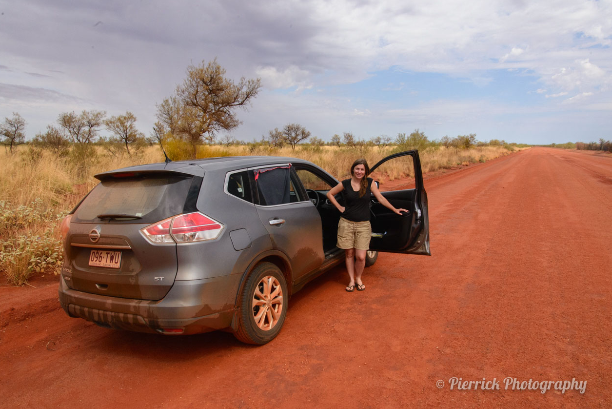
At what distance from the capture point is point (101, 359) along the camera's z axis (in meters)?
3.32

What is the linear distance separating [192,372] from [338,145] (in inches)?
1731

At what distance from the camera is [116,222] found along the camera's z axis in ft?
9.84

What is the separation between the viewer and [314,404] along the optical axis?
8.71 feet

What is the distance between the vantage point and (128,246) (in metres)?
2.89

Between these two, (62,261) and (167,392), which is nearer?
(167,392)

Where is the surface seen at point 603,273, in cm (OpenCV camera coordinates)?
(401, 93, 507)

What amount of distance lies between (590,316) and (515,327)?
89cm

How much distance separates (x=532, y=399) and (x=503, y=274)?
280 centimetres

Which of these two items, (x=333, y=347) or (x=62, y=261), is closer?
(x=333, y=347)

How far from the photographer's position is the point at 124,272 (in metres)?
2.95

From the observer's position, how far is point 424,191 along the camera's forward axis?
485cm

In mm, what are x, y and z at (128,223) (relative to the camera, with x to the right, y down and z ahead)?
(-1397, 147, 2945)

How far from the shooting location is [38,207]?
7248mm

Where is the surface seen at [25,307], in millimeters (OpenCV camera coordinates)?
(-3272, 1195, 4373)

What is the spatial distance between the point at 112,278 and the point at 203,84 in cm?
1833

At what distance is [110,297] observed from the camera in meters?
3.02

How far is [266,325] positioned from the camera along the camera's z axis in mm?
3512

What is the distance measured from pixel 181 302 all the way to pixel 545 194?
1312 cm

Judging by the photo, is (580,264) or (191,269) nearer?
(191,269)

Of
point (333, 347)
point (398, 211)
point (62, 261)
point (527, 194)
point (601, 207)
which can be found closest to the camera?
point (333, 347)

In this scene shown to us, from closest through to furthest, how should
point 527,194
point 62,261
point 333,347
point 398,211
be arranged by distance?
point 333,347 → point 398,211 → point 62,261 → point 527,194

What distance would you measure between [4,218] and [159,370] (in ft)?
16.9
